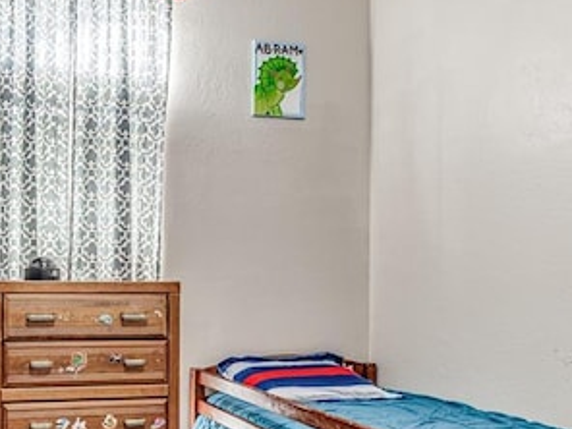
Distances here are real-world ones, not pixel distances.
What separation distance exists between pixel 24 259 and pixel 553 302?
210 centimetres

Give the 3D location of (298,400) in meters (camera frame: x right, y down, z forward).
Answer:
(0.04, 0.72, 3.11)

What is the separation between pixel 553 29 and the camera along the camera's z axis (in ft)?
10.3

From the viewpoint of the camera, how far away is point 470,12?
11.7 ft

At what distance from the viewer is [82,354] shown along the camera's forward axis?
3008 mm

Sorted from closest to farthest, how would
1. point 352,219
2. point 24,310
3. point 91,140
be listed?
point 24,310 → point 91,140 → point 352,219

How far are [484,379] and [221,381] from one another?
109cm

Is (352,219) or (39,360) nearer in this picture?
(39,360)

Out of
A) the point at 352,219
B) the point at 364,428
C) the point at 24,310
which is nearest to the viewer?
the point at 364,428

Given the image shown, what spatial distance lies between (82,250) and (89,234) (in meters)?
0.08

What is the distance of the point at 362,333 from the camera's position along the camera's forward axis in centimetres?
414

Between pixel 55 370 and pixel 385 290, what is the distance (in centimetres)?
174

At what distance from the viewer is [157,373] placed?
10.3ft

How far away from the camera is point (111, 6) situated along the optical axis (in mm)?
3620

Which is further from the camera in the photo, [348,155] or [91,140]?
[348,155]

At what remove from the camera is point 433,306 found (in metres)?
3.70

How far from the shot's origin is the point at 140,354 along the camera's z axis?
3102mm

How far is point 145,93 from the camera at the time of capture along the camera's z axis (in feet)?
12.0

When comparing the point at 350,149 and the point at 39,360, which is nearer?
the point at 39,360

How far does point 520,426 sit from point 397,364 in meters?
1.04

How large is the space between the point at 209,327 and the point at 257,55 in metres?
1.33

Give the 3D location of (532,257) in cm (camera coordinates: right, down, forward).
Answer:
(91, 17, 316)

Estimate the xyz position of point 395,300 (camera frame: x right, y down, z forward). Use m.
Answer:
(0.51, 0.42, 3.97)
